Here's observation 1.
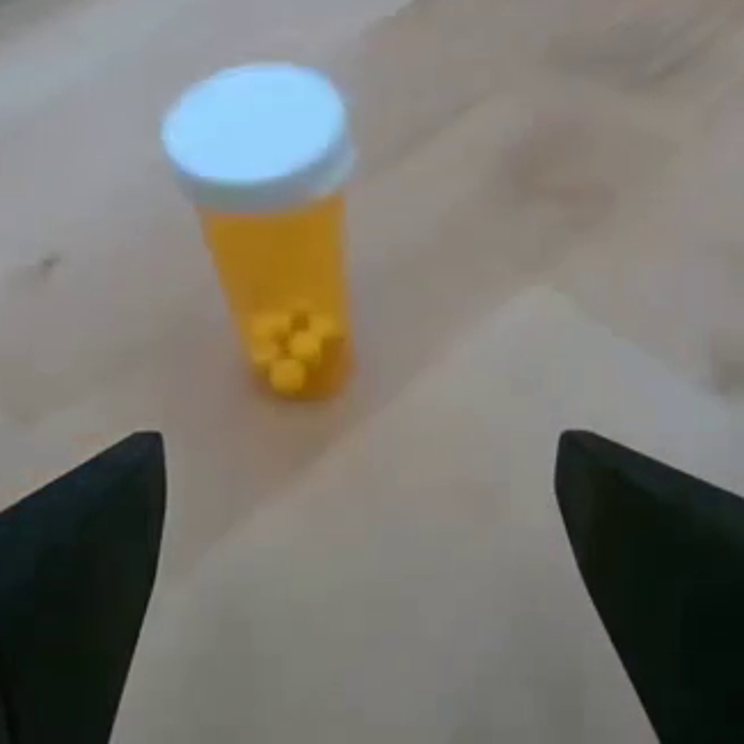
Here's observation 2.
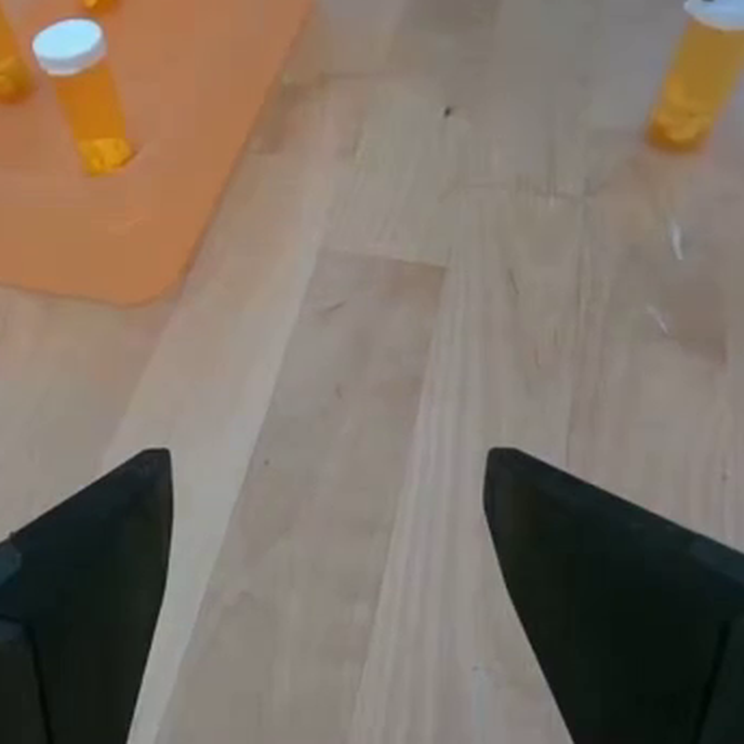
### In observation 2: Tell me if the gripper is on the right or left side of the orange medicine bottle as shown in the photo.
left

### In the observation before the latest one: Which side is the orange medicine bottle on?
left

